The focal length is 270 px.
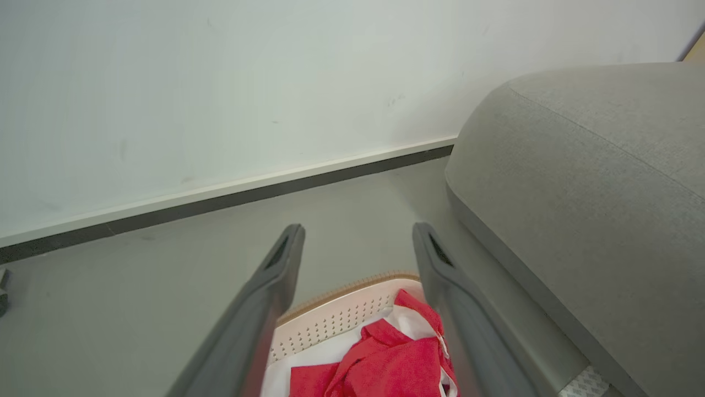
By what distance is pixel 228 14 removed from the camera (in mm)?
410

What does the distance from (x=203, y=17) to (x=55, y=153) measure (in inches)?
13.45

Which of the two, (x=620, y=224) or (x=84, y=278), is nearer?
(x=620, y=224)

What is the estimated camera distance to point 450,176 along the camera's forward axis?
0.583m

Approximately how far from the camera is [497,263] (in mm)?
580

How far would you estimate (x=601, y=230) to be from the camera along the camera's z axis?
0.338m

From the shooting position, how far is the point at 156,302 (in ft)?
1.565

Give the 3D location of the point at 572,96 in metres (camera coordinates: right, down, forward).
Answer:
(0.331, -0.172, 0.390)

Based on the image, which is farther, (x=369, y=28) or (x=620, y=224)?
(x=369, y=28)

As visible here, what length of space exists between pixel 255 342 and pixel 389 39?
0.619 metres

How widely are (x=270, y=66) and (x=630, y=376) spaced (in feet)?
2.433

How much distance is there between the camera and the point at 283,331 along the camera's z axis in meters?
0.342

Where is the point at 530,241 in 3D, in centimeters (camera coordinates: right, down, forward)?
(29.4, 5.1, 43.7)

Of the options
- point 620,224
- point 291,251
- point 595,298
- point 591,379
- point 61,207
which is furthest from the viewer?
point 61,207

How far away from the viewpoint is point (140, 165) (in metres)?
0.505

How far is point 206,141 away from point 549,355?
2.463 feet

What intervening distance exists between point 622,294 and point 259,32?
2.162ft

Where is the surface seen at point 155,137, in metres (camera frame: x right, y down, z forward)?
(-0.362, -0.136, 0.483)

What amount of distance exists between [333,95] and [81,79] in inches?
16.51

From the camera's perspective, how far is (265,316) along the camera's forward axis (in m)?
0.070

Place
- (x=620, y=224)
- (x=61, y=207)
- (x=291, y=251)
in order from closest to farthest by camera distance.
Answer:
1. (x=291, y=251)
2. (x=620, y=224)
3. (x=61, y=207)

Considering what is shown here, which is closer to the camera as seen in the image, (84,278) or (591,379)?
(591,379)

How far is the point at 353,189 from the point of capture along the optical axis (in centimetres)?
72.4
